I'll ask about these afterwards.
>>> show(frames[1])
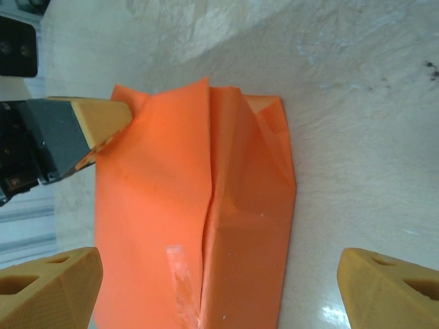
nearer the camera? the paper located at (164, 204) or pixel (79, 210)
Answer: The paper located at (164, 204).
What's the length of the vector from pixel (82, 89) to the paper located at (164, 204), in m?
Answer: 0.393 m.
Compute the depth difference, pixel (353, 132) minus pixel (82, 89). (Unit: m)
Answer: -0.313 m.
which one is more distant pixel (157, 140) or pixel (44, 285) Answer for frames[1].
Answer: Pixel (157, 140).
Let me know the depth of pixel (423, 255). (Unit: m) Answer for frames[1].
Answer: 0.121 m.
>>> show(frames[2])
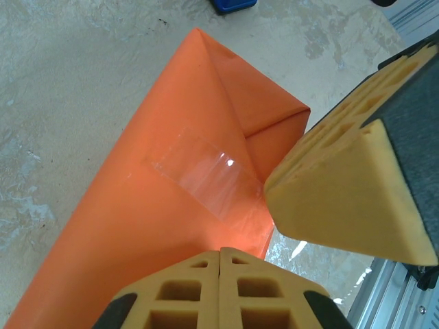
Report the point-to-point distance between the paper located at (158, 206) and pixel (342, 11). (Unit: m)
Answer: 0.462 m.
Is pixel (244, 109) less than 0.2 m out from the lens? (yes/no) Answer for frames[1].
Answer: Yes.
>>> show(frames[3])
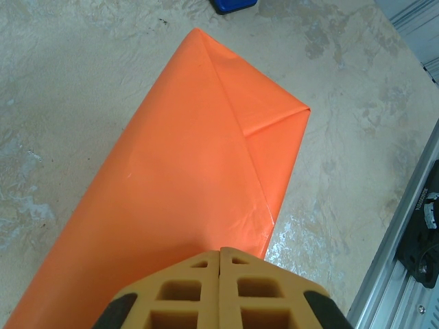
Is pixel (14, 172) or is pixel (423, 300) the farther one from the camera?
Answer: Pixel (423, 300).
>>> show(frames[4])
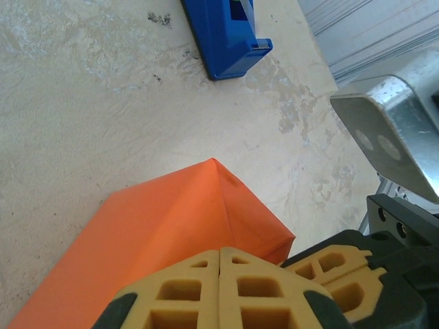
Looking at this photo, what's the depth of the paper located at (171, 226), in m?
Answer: 0.110 m.
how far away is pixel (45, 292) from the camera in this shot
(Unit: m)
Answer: 0.170 m.
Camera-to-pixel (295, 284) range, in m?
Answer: 0.066 m.
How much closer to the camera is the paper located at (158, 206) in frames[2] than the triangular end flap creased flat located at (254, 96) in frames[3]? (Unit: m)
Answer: 0.024 m.
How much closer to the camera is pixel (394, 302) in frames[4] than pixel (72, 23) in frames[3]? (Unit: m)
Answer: 0.163 m.
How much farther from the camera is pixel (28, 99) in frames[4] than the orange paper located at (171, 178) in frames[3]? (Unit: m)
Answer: 0.118 m.
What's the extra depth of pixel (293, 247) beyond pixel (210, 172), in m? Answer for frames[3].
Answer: 0.190 m.
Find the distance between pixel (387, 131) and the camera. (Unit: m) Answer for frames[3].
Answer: 0.395 m.
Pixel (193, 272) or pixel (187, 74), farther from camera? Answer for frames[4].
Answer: Pixel (187, 74).
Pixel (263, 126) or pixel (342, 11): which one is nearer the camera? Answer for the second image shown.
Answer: Pixel (263, 126).
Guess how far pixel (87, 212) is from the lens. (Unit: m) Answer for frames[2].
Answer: 0.083 m.
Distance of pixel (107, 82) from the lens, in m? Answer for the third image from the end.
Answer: 0.244 m.
